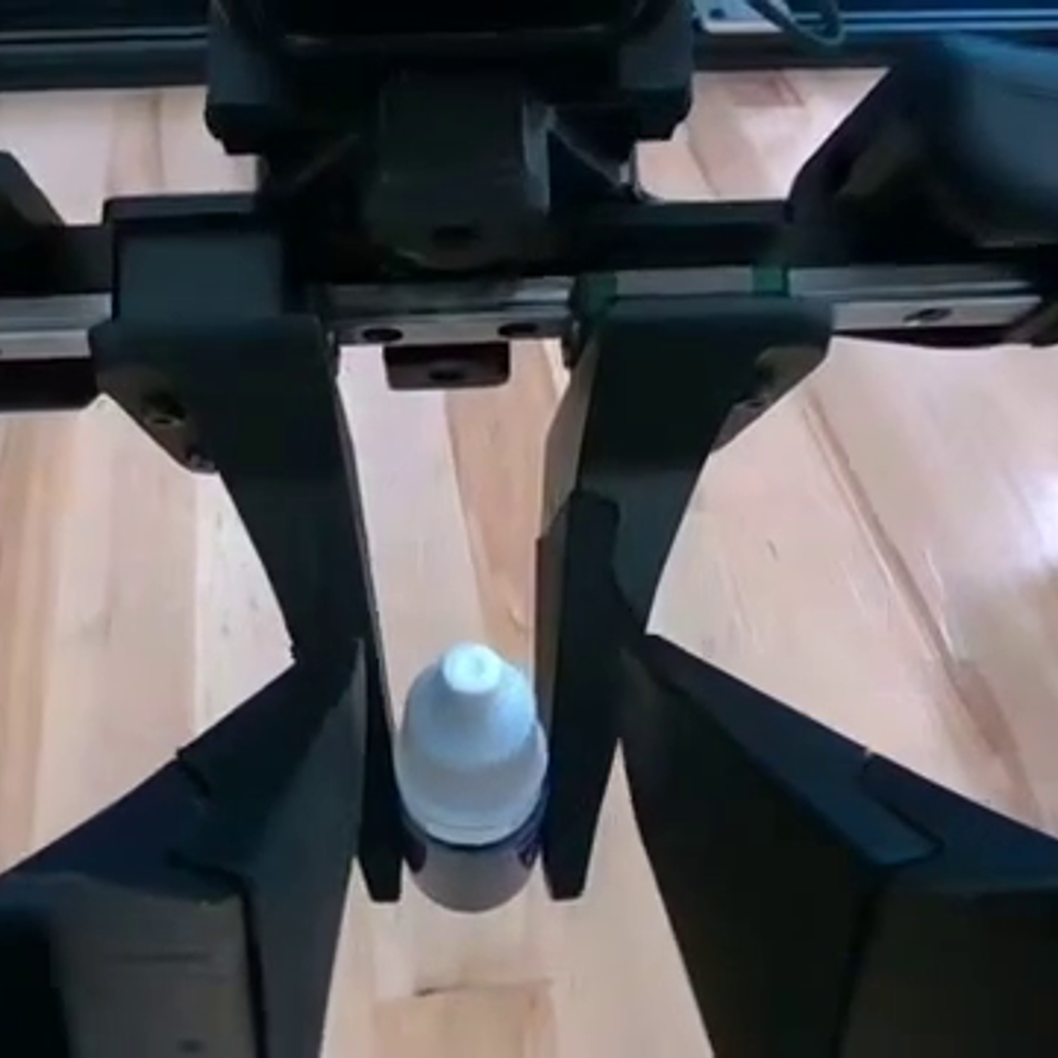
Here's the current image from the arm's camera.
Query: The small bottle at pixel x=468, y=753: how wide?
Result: Approximately 1.7 cm.
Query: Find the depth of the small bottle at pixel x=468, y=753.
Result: That's 10.4 cm.
